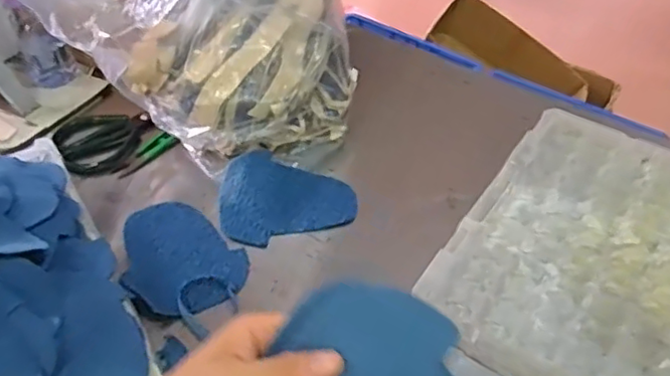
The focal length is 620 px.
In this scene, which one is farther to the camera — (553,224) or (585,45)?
(585,45)

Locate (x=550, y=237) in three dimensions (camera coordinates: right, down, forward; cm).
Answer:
(23.6, 5.4, 67.2)

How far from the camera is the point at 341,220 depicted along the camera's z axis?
0.699 m

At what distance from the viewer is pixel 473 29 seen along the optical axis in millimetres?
2159

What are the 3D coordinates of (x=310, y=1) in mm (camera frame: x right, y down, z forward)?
(-30, -226, 746)

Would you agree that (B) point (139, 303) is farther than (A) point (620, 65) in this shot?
No

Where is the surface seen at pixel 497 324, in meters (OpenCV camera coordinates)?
(0.154, 0.129, 0.584)

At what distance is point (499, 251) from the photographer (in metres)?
0.658

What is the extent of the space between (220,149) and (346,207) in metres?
0.176

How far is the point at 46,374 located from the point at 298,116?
1.329 ft

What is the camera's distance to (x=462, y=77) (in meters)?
0.916

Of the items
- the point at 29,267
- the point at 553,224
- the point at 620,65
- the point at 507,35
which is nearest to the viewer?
the point at 29,267

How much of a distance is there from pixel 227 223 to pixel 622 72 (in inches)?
83.80

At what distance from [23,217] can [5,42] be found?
0.430m

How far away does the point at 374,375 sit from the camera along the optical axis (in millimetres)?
298

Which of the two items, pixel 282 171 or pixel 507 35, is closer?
pixel 282 171

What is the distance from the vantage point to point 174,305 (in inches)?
23.65

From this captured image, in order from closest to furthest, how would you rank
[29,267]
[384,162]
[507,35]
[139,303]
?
1. [29,267]
2. [139,303]
3. [384,162]
4. [507,35]

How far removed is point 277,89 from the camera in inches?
28.49

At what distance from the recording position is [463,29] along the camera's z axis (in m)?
2.162

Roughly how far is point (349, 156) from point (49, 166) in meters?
0.390

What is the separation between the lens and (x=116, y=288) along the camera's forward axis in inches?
22.86

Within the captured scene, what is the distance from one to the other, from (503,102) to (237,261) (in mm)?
495
